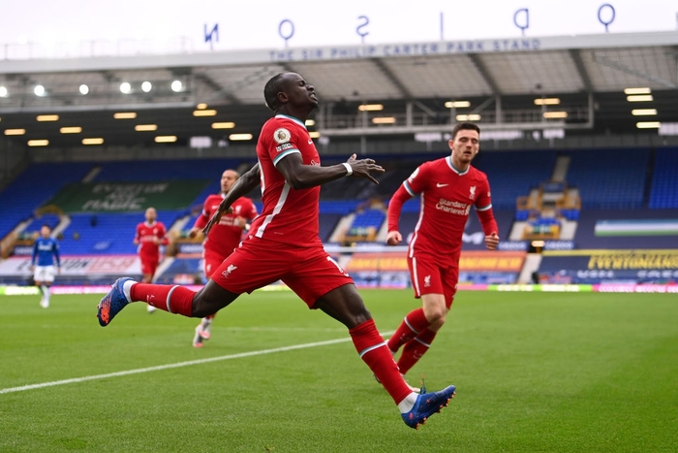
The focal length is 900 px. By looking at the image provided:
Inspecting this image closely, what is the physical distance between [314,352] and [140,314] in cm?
947

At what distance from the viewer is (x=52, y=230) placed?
49.4 meters

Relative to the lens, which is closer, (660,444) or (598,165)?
(660,444)

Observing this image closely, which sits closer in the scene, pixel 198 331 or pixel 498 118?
pixel 198 331

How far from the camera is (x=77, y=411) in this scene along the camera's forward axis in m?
6.53

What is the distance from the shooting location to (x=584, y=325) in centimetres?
1645

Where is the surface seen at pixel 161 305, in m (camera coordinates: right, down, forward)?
(-1.23, 0.55, 6.23)

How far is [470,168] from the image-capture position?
8734 millimetres

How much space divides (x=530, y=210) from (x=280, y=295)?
56.4 ft

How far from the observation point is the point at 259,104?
4262 cm

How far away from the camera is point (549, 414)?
6746mm

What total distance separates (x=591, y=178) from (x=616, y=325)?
3033 centimetres

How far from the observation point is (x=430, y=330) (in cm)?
838

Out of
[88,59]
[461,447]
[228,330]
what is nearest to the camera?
[461,447]

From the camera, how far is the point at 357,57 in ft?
113

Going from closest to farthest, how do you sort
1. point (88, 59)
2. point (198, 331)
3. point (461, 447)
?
point (461, 447) < point (198, 331) < point (88, 59)

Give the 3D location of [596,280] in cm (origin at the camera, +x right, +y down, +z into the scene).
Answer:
(1082, 228, 3772)

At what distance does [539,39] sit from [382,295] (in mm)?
11298

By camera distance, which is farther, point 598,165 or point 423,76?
point 598,165

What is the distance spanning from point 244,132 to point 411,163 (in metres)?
9.65

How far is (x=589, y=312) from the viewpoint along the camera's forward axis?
2034 cm

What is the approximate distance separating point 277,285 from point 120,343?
980 inches

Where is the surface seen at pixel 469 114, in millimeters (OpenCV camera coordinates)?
(6159, -5266, 42375)
